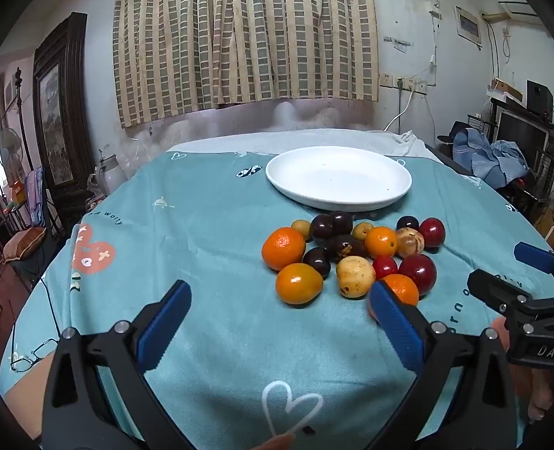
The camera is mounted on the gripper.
what is distance between point (198, 251) and point (402, 221)
[inches]
Answer:
10.3 inches
Calculate the distance from point (327, 207) to point (319, 145). [inches]
Answer:
14.3 inches
Please compute the straight-line distance between point (268, 106) and point (282, 275). [inches]
Answer:
43.3 inches
Estimate depth: point (330, 291). [inches]
Answer:
7.9 inches
